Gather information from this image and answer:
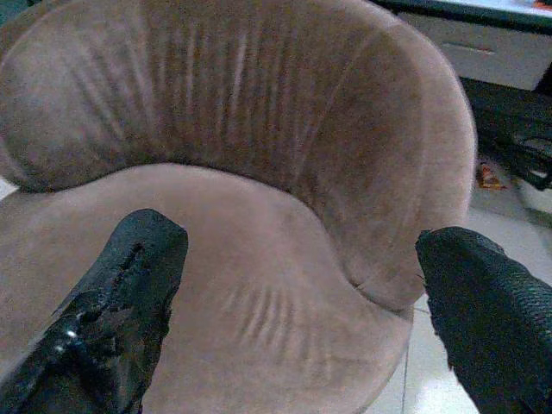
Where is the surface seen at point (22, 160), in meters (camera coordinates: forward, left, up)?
(0.639, 0.460, 0.078)

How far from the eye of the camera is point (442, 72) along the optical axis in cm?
51.9

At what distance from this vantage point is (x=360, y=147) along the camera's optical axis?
546mm

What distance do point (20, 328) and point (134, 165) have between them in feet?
1.291

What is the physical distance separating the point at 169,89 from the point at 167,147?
0.128 meters

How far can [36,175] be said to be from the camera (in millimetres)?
664

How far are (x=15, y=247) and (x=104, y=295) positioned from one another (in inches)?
24.75

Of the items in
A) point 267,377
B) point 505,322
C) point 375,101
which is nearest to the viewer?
point 505,322

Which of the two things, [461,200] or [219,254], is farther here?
[219,254]

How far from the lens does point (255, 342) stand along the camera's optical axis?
1.542ft

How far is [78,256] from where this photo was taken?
54.1 cm

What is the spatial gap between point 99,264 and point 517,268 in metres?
0.092

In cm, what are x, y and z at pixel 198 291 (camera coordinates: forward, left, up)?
(51.2, 11.1, -12.8)

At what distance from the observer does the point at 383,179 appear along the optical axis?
19.48 inches

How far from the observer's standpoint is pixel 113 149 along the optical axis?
2.390 feet

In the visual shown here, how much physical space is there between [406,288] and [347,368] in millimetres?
138

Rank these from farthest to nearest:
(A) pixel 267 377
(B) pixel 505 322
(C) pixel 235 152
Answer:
(C) pixel 235 152 → (A) pixel 267 377 → (B) pixel 505 322

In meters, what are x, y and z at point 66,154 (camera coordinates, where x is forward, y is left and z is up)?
(0.675, 0.401, 0.094)

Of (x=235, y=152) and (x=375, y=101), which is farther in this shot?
(x=235, y=152)

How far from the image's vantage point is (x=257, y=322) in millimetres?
490

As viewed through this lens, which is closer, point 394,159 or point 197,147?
point 394,159

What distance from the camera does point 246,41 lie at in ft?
2.141

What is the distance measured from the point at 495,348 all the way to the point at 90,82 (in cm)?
75.3
